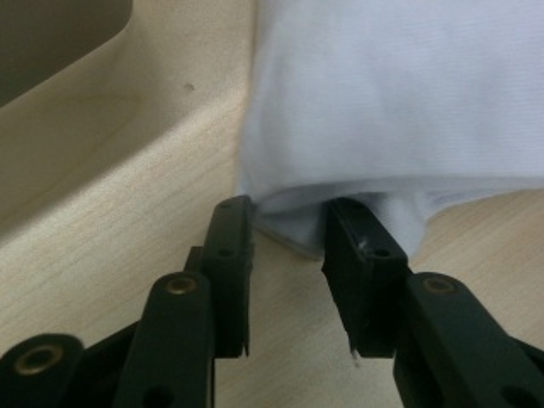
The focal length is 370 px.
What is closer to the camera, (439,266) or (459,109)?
(459,109)

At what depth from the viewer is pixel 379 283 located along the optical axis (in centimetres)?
7.1

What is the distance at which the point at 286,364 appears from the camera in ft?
0.377

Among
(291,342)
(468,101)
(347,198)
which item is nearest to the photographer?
(468,101)

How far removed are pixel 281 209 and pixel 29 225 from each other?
71mm

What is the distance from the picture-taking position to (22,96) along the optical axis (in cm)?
9.8

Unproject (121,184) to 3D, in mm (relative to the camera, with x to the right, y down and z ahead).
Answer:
(-44, -6, 104)

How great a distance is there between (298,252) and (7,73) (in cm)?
8.9

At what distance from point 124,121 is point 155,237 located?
35 millimetres

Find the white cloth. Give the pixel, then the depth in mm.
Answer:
(434, 109), 71 mm

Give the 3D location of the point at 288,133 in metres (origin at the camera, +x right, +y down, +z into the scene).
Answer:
(0.003, -0.015, 0.076)

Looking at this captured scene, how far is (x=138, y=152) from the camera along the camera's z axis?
10.5cm

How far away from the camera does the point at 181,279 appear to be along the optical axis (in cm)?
6.8

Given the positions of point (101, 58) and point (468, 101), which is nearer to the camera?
point (468, 101)

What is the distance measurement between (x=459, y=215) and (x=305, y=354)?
6.8 centimetres

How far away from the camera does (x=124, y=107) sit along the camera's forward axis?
10.4 centimetres

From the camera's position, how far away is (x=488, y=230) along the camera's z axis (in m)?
0.127

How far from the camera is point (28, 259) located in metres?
0.100
